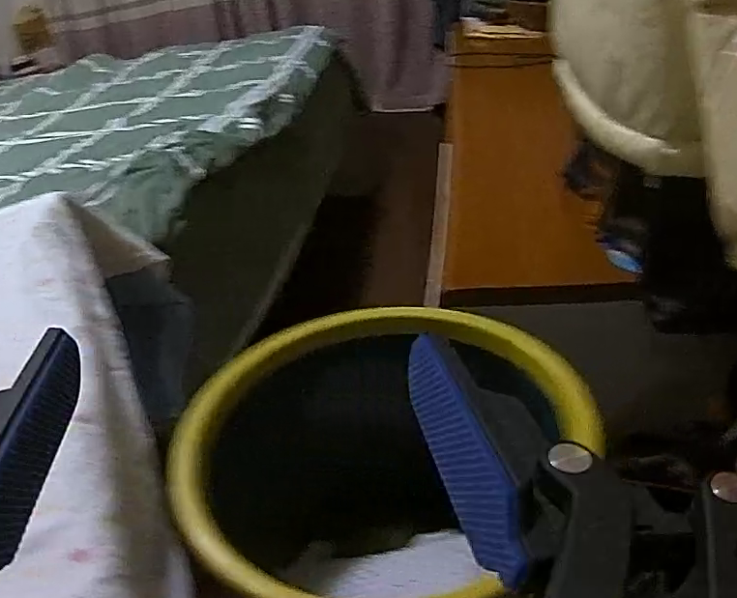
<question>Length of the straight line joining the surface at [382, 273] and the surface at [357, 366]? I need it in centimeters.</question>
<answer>Straight line: 140.3 centimeters.</answer>
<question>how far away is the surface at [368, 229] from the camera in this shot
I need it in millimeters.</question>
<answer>Roughly 2040 millimeters.</answer>
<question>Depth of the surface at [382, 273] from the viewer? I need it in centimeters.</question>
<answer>I'd say 181.9 centimeters.</answer>
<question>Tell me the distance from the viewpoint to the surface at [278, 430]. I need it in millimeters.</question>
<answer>Roughly 401 millimeters.</answer>
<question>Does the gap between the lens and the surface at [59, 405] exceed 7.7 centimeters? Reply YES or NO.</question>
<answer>YES</answer>
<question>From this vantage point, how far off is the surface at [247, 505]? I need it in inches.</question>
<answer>Around 14.5 inches.</answer>
